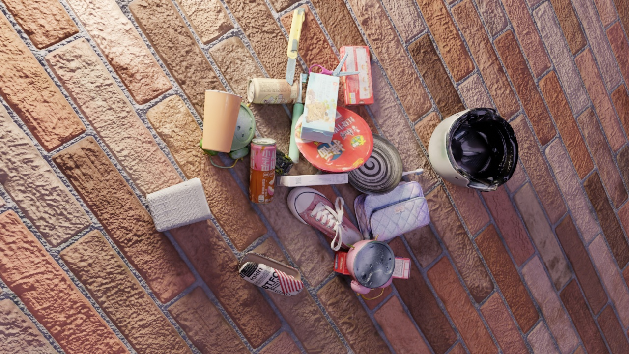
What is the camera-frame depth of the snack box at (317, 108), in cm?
107.4
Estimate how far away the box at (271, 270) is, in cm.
108.2
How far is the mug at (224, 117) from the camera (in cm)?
95.5
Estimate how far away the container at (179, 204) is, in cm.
96.9
